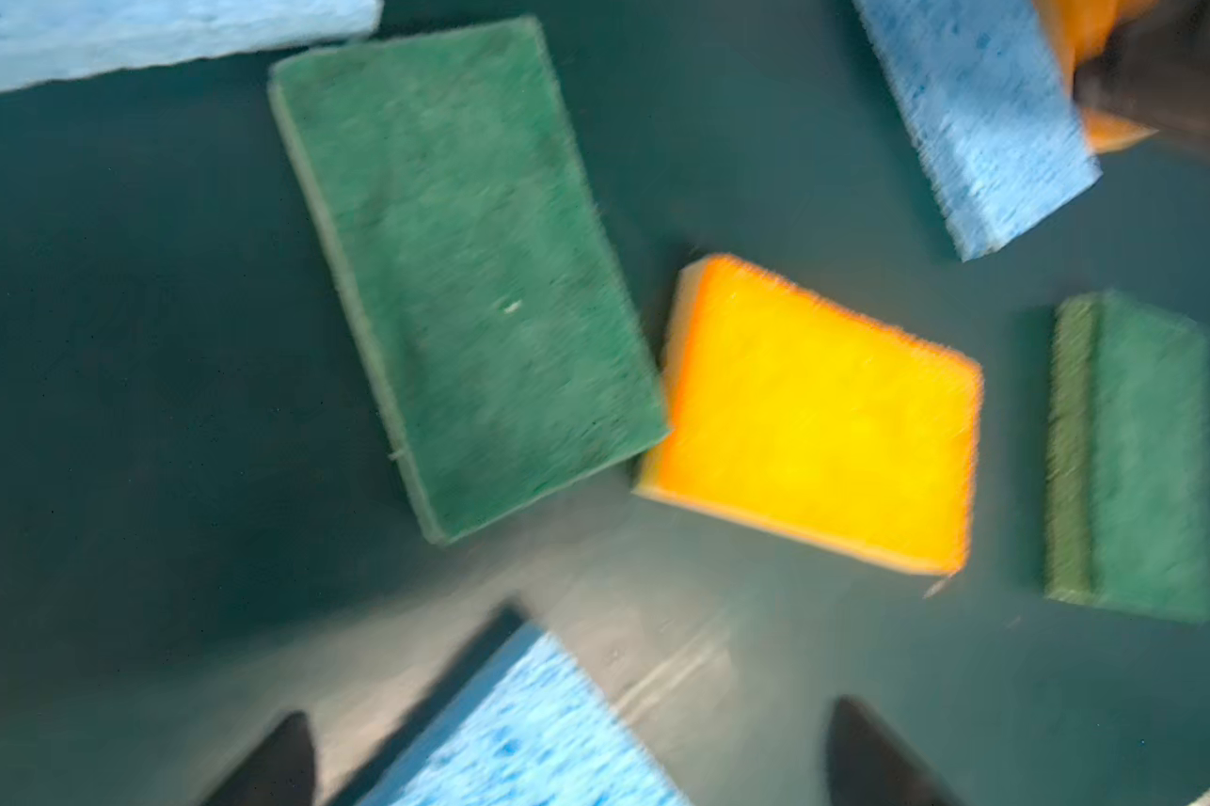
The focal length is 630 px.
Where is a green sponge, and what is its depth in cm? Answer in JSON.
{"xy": [425, 132], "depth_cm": 15.5}
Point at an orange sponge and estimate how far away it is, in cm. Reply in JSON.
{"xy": [820, 445], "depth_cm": 19.4}
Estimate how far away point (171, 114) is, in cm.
15.4
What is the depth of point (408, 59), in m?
0.155
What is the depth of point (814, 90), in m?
0.228
